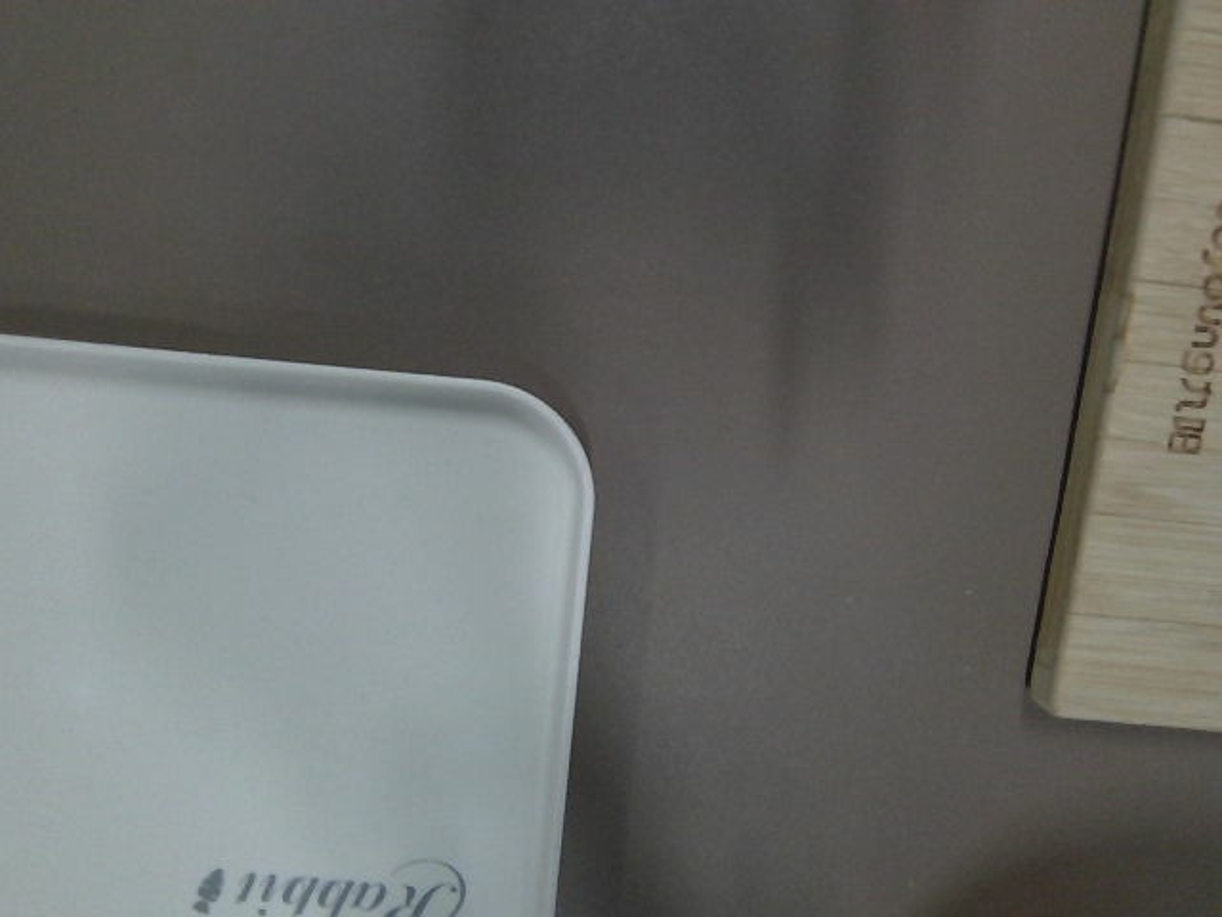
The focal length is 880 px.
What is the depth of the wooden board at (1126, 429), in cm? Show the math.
Actual size ≈ 17.2 cm
Edge pixels: (1126, 138), (1126, 721)
Size in the image = 721 - 138 = 583 px
Depth = focal length × actual size / size in the image = 880 × 17.2 / 583 = 26.0 cm
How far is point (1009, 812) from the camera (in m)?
0.29
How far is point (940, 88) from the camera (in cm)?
25.4
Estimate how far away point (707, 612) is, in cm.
27.8
